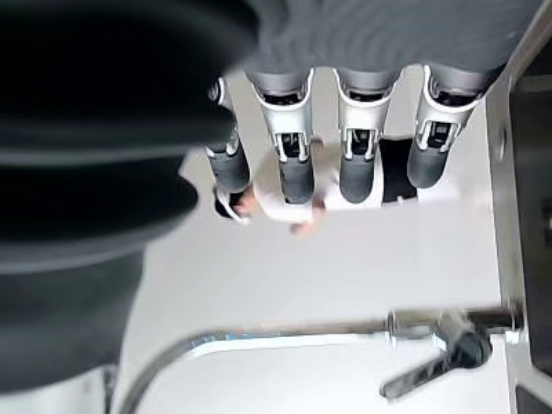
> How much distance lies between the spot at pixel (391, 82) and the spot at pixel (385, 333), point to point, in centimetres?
36.4 cm
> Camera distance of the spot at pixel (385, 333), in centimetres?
43.9 cm
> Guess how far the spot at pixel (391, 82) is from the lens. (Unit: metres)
0.127 m
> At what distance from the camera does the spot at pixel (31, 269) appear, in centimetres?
6.0 cm
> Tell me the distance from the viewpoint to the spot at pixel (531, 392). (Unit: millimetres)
388 mm
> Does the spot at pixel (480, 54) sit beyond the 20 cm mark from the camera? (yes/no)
no
